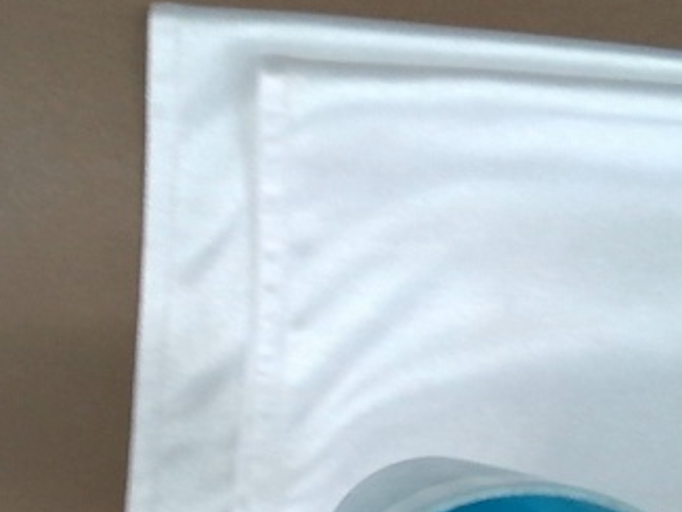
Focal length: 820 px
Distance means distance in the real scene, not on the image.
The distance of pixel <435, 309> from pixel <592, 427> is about 8.0 centimetres.
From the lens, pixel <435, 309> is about 31.4 centimetres away.
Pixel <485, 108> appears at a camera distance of 30.8 centimetres.
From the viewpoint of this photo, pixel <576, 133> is 31.0 centimetres away.
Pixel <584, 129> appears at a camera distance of 30.9 centimetres.
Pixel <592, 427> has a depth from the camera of 31.8 centimetres.
